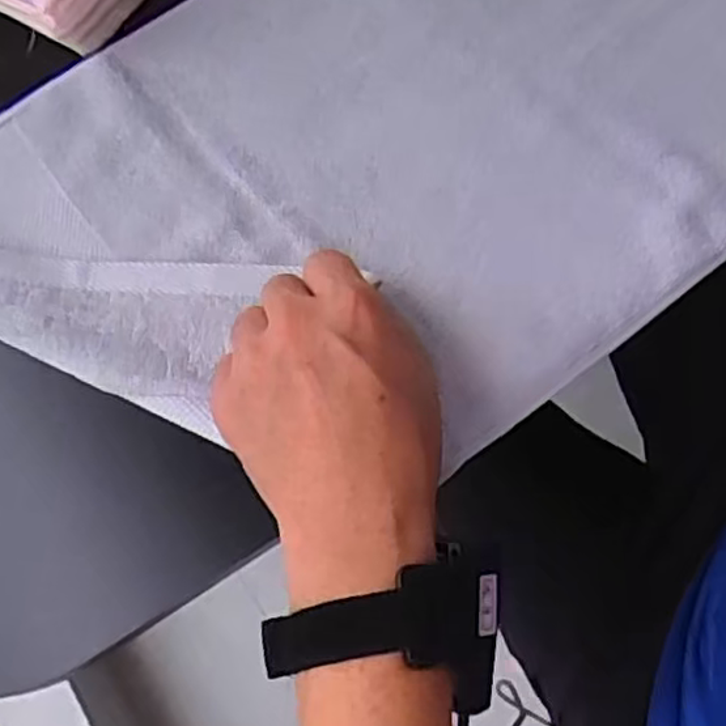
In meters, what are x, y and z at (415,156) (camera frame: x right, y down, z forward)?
(0.030, -0.116, 0.438)

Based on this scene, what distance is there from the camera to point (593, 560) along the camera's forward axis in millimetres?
538

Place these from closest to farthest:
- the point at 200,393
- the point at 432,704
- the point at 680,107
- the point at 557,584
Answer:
the point at 432,704 < the point at 200,393 < the point at 680,107 < the point at 557,584

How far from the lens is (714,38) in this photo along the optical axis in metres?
0.454

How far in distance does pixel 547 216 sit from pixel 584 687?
1.054 feet

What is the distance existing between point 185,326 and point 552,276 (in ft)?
0.633

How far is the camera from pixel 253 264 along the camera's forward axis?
16.70 inches

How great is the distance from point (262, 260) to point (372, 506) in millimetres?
170

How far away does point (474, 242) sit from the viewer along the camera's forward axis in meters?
0.423

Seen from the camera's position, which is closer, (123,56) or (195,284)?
(195,284)

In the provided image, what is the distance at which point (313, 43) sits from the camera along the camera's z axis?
18.32 inches

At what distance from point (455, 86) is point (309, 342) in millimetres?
209

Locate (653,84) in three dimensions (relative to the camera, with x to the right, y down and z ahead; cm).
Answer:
(17.0, -16.3, 44.7)

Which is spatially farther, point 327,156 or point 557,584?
point 557,584

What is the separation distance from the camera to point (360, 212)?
43.1 centimetres

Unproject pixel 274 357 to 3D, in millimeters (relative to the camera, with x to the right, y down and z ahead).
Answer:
(-36, -3, 333)

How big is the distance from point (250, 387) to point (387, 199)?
15.1cm

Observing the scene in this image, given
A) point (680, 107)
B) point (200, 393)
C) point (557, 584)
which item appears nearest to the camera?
point (200, 393)

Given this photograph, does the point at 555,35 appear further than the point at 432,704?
Yes

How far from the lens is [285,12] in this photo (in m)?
0.471

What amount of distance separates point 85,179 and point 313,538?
0.852 ft

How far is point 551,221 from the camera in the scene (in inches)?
16.61

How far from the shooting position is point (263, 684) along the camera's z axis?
107.7 centimetres
